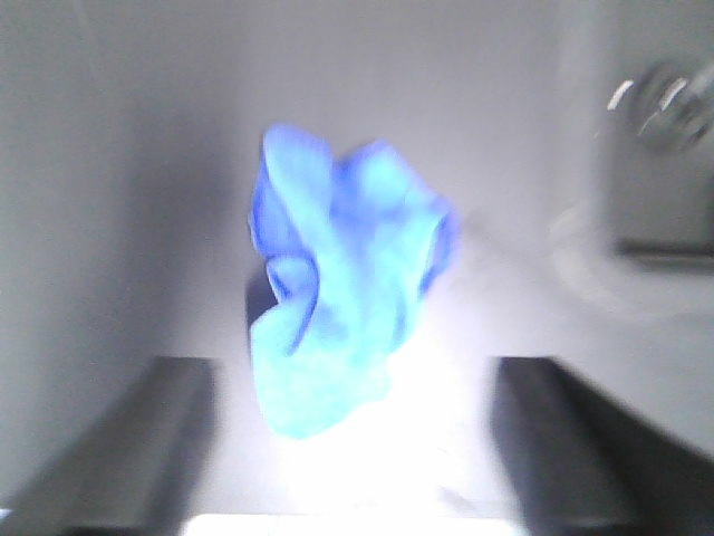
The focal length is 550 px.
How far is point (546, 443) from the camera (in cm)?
8.7
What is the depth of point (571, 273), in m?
0.308
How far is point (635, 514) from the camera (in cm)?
7.2
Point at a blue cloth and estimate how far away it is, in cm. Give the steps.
Location: (355, 239)
Endpoints: (319, 432), (366, 147)
Apparent size = sqrt((366 - 319)^2 + (432 - 147)^2) = 289 px
True size: about 14.9 cm
Depth = focal length * true size / apparent size = 550 * 14.9 / 289 = 28.4 cm
